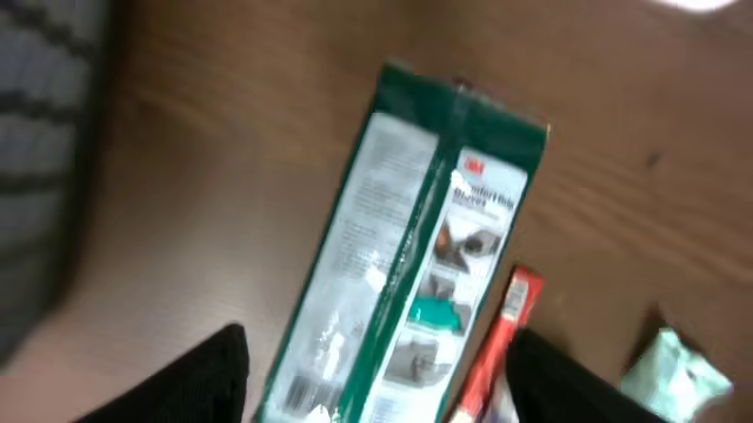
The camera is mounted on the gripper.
Centering the tool tip on the packet @ (442, 165) calls for a sideways translation of 0.046 meters right.
In the pointing direction, the distance still to close between the jaws and the packet @ (442, 165) is 0.194 meters.
